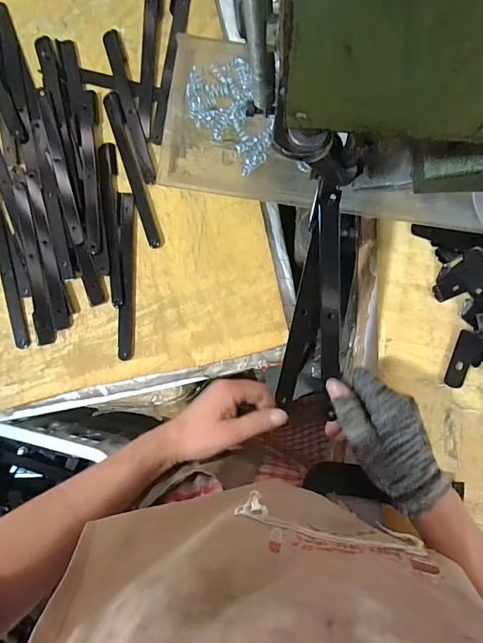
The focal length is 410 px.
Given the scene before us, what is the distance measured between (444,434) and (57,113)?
62.2 centimetres

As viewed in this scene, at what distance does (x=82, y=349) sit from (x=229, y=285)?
211 mm

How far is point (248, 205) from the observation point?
525mm

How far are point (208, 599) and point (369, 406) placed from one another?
0.236m

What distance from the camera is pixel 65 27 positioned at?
22.45 inches

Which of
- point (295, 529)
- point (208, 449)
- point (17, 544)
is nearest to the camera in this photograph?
point (295, 529)

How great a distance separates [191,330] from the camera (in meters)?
0.527

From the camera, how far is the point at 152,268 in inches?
21.20

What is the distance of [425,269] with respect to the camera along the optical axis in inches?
17.33

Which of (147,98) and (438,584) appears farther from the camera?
(147,98)

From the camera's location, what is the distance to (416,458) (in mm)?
344

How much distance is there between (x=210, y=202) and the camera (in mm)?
534

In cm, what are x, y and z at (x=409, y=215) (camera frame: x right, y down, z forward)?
(17.2, -10.9, 42.0)

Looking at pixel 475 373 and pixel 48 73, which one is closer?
pixel 475 373

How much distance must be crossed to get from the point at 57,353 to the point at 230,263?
0.256m

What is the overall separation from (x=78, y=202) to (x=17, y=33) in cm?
26.9

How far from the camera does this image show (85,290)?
0.538m

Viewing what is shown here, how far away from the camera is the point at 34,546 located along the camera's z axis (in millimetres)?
337

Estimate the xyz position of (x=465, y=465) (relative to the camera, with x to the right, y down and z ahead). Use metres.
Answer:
(0.232, 0.149, 0.422)

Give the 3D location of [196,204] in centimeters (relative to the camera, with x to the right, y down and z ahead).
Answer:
(-5.9, -15.4, 53.6)

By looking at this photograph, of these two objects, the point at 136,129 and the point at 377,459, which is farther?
the point at 136,129

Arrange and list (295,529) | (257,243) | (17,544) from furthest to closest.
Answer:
(257,243) > (17,544) > (295,529)

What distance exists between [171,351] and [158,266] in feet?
0.369
